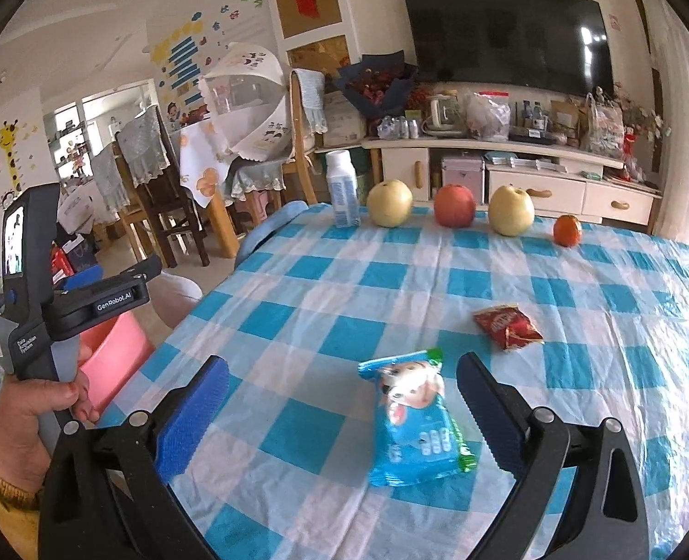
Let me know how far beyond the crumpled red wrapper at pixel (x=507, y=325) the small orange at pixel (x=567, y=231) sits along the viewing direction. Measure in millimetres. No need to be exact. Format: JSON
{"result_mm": 114}
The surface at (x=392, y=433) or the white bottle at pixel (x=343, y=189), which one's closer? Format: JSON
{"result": "surface at (x=392, y=433)"}
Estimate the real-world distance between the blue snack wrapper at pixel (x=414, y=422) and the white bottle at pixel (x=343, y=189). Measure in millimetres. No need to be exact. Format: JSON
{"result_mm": 388}
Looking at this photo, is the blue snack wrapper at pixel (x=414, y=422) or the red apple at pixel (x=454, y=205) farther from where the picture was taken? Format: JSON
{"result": "red apple"}
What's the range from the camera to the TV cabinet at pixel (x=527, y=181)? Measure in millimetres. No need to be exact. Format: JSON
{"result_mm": 1132}
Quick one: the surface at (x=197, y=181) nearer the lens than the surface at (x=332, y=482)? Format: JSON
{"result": false}
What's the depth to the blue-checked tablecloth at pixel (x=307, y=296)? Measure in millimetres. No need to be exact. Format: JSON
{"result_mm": 357}
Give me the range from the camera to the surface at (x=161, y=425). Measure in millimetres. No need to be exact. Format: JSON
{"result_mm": 62}
